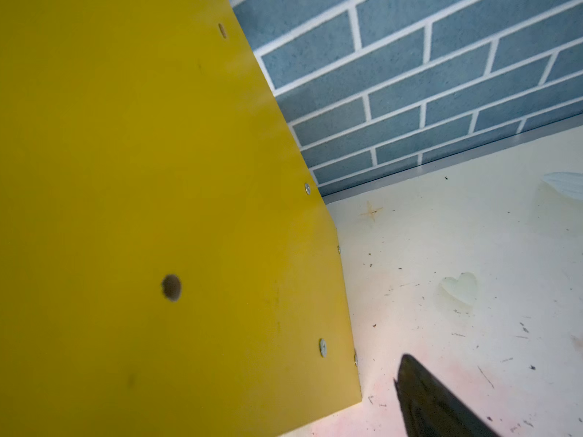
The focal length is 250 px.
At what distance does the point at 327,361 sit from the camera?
169 millimetres

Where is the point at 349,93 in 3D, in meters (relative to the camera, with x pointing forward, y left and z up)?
(0.282, -0.065, 0.130)

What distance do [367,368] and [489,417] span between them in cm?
10.8

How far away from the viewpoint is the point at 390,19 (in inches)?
9.05

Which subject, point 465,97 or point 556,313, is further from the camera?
point 465,97

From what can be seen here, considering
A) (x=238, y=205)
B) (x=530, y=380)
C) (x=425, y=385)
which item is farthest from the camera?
(x=530, y=380)

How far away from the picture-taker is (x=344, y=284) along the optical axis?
1.043 ft

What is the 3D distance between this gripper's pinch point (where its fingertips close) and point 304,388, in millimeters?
39

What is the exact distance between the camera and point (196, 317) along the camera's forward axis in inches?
2.55

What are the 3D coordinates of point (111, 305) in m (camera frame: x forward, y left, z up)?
(0.046, 0.034, -0.016)

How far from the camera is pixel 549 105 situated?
12.48 inches

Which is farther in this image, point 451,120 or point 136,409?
point 451,120

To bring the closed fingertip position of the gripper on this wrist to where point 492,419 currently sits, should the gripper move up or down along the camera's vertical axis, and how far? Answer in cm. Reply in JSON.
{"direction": "down", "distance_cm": 11.3}

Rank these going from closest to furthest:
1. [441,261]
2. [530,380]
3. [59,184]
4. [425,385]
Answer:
[59,184]
[425,385]
[530,380]
[441,261]

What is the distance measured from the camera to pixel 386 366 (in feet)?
0.86

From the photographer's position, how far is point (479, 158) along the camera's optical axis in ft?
1.09

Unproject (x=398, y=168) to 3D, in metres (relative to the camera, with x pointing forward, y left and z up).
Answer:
(0.388, -0.166, 0.071)

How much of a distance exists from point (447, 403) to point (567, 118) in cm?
44.8

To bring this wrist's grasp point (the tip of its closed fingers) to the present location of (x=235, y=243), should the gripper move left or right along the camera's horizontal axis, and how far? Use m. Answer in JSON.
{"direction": "left", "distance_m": 0.018}

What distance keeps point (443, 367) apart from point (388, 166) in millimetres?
255

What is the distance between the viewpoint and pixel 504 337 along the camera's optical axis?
0.24m

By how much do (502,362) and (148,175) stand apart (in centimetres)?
32.0

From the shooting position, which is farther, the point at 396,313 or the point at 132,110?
the point at 396,313

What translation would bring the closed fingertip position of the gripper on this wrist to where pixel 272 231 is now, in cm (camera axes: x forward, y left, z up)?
(3.7, 0.7, 4.7)

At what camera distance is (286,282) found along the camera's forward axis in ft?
0.43

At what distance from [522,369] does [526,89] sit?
0.938ft

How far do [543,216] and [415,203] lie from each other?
12.7 cm
